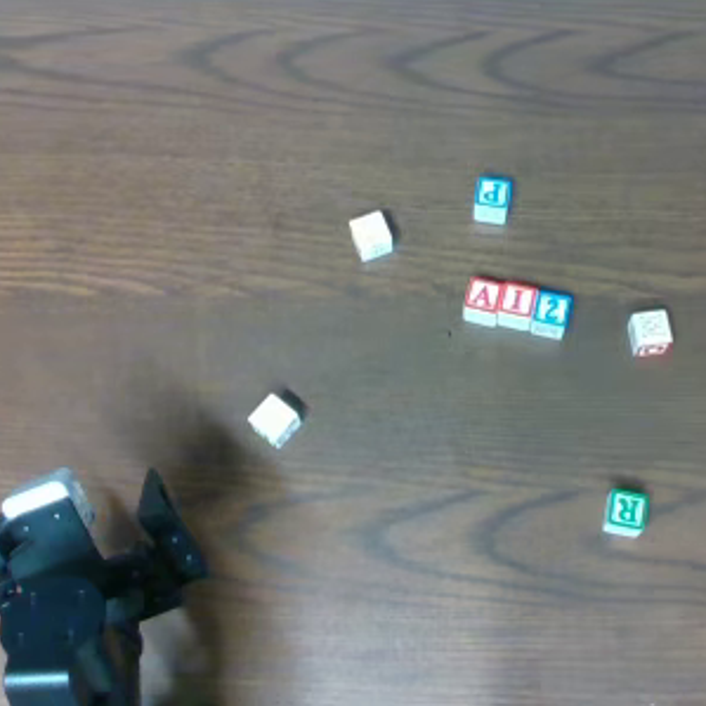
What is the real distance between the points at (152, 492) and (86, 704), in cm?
18.3
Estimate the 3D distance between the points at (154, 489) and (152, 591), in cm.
7.1
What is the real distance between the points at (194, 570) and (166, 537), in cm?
3.7
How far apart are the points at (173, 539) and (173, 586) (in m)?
0.033
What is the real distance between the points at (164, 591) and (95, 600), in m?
0.128
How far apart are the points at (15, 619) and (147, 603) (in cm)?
14.4
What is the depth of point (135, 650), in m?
0.686
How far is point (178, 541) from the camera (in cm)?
73.1
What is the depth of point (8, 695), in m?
0.572
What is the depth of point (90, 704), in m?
0.605
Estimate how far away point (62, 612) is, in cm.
59.8
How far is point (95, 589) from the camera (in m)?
0.610
